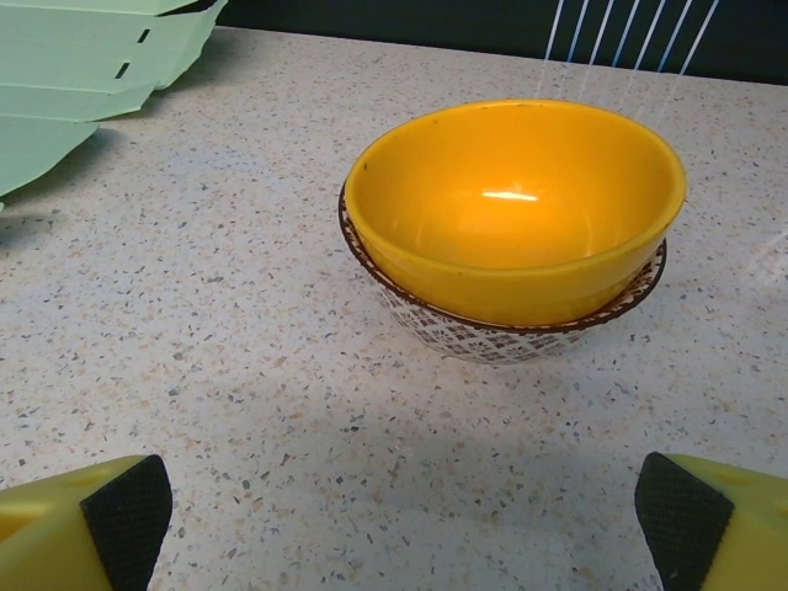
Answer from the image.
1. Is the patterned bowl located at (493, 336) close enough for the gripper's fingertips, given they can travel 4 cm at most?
no
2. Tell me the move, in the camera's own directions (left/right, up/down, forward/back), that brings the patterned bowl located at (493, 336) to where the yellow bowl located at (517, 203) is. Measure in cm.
right: 2.2, up: 5.2 and forward: 5.8
